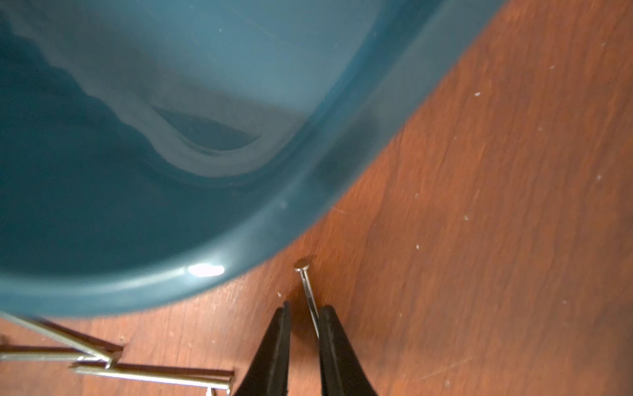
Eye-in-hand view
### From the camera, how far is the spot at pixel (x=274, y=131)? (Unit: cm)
8.9cm, roughly.

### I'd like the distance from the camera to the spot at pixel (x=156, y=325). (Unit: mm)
It's roughly 99mm from the lens.

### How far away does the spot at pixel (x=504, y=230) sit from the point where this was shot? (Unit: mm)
Around 98mm.

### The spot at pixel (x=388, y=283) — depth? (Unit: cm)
Maybe 10.0cm.

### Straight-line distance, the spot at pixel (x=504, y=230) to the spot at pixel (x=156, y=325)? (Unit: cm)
I'd say 16.0cm.

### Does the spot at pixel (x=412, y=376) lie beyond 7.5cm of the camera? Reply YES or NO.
YES

